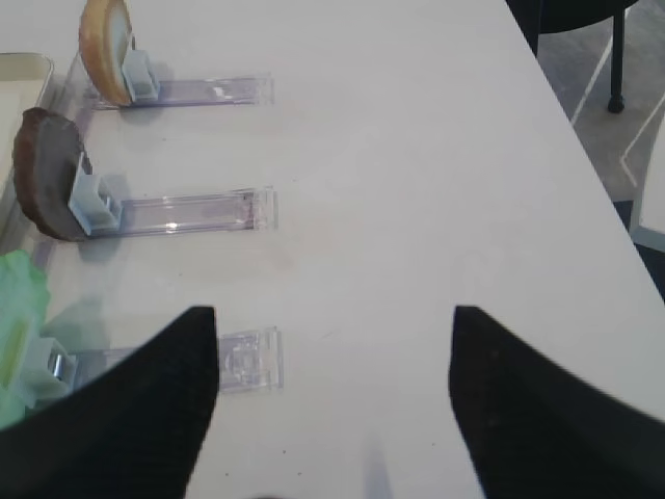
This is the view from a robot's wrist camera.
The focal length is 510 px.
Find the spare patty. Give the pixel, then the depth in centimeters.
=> (46, 177), 32.6 cm
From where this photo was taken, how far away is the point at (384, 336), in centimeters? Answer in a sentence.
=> Along the camera's viewing axis, the point at (384, 336) is 34.4 cm out.
